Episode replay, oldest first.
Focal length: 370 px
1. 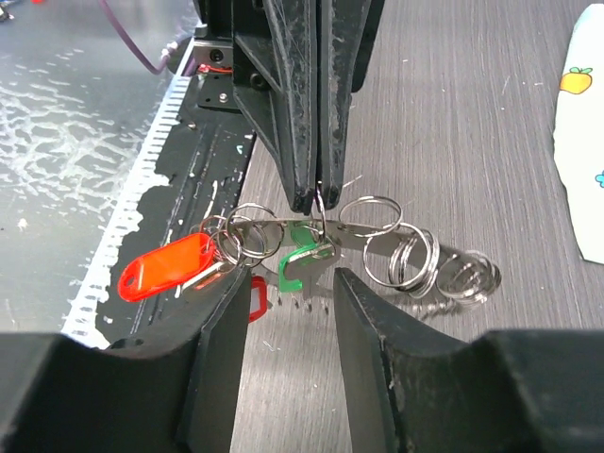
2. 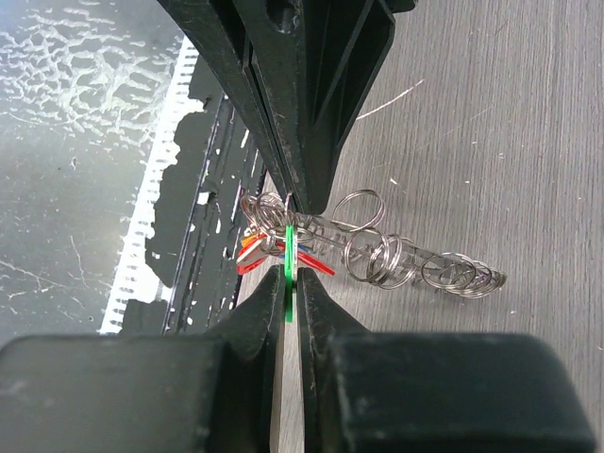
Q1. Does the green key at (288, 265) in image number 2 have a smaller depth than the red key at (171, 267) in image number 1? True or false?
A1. true

